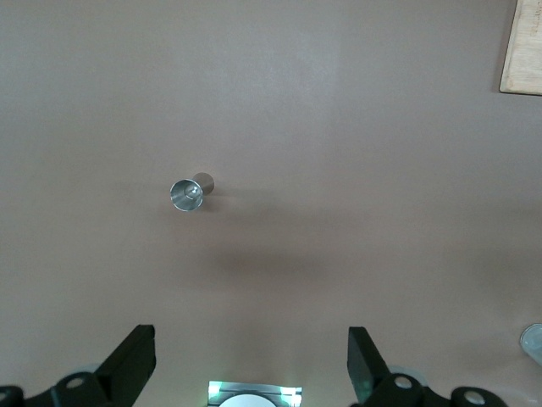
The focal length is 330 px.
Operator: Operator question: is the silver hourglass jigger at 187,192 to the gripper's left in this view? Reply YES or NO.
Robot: YES.
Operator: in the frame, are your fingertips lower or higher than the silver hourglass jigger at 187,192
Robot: Lower.
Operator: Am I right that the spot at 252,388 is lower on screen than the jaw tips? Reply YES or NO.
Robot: YES.
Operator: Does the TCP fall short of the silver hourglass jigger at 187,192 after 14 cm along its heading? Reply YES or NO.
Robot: YES.
